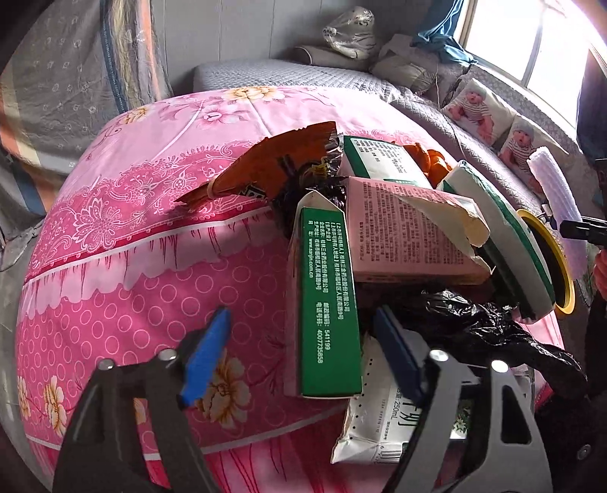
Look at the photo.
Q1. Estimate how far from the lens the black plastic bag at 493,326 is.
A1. 10.3 centimeters.

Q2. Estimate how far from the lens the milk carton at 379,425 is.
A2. 9.4 centimeters.

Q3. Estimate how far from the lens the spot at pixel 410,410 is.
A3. 10.1 centimeters.

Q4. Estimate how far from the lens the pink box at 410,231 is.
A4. 12.2 centimeters.

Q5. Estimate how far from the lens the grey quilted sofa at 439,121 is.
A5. 89.8 centimeters.

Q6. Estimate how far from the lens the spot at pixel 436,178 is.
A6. 26.0 centimeters.

